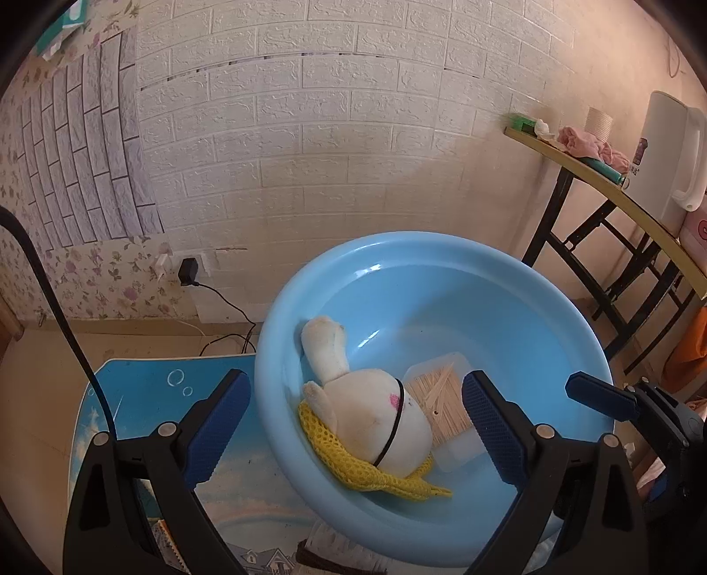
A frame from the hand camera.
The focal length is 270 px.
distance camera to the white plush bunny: 5 in.
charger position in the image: <188, 272>
